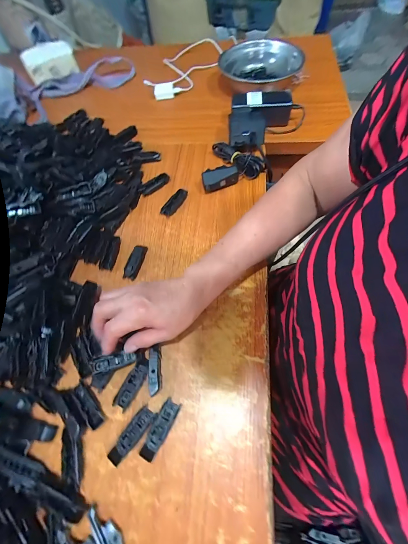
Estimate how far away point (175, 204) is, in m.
0.458
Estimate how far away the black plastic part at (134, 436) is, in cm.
30.0
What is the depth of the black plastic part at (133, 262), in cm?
41.0
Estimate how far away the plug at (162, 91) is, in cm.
62.6
